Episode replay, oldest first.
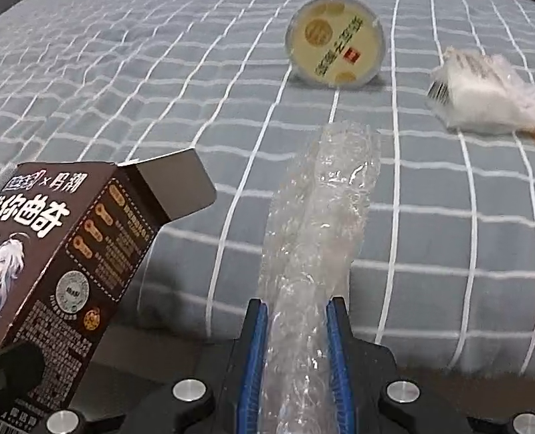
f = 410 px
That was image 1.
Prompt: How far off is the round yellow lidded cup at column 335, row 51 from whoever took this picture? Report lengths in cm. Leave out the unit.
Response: 32.3

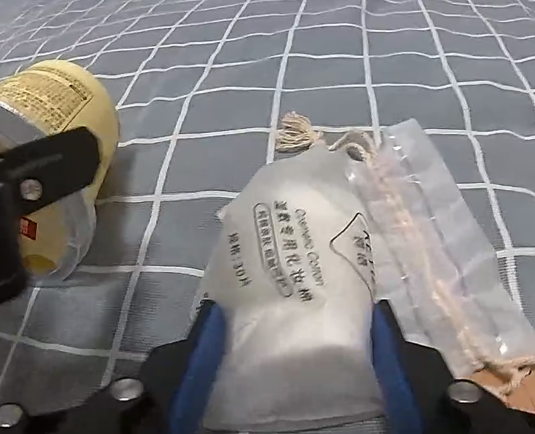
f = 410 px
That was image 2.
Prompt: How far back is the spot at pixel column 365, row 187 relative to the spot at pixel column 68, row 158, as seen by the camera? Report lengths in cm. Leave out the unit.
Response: 3.7

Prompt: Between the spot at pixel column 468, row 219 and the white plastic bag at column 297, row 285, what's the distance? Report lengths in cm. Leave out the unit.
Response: 7.4

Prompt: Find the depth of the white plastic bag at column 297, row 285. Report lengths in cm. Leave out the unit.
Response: 10.5

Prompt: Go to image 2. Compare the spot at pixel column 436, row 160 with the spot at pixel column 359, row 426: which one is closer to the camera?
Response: spot at pixel column 359, row 426

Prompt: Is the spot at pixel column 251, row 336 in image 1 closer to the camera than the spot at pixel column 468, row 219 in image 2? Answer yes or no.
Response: yes

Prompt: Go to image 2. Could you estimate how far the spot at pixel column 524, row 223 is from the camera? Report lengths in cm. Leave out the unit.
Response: 14.9

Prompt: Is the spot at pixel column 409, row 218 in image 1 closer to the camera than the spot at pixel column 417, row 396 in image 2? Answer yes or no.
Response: no

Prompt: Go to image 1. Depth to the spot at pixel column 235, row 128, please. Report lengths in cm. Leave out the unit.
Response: 31.4

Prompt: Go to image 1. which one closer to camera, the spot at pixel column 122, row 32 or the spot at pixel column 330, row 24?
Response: spot at pixel column 330, row 24

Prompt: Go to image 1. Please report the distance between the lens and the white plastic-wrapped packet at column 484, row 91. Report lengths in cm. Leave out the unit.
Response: 27.0

